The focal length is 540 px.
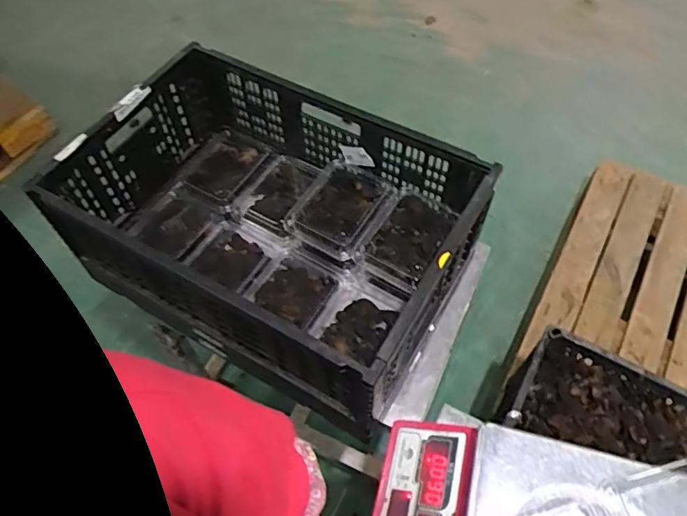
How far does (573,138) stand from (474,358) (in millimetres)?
946

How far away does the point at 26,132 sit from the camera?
203.7 centimetres

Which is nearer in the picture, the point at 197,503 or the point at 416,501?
the point at 197,503

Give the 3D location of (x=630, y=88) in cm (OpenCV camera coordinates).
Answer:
(103.7, -61.1, 196.3)

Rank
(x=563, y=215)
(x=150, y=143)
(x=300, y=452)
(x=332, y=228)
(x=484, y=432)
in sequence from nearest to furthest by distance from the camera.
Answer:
(x=300, y=452), (x=484, y=432), (x=332, y=228), (x=150, y=143), (x=563, y=215)

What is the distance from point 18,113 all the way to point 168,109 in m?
1.354

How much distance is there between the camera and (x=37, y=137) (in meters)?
2.069

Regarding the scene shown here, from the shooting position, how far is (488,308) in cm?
159.1

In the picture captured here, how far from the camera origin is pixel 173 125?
1026 millimetres

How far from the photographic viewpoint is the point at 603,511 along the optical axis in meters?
0.484

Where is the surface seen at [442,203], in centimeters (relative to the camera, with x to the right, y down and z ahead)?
(16.5, -9.1, 90.7)

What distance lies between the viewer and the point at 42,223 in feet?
6.115

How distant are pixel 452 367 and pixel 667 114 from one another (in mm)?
1198

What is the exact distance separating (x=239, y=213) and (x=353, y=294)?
275mm

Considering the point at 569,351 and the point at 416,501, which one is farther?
the point at 569,351

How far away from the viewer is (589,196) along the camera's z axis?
62.33 inches

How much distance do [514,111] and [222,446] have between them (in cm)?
206.2

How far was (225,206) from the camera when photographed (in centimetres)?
100.7

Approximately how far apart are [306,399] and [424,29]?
6.112 ft

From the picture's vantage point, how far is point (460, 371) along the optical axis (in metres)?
1.568

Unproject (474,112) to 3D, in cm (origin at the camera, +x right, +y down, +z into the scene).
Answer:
(52.1, -57.6, 215.2)

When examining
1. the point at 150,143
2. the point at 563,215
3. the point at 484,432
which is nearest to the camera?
the point at 484,432

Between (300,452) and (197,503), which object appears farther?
(300,452)
